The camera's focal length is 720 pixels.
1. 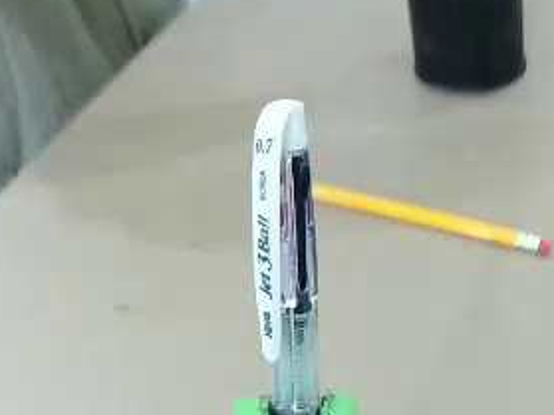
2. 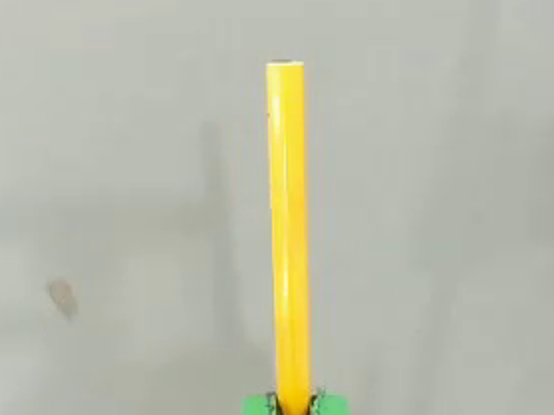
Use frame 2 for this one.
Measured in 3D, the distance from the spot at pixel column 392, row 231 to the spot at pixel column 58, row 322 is 10.9 centimeters.
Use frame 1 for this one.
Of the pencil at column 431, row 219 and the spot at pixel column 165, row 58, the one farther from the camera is the spot at pixel column 165, row 58.
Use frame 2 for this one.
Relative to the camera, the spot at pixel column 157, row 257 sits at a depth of 22.0 centimeters.
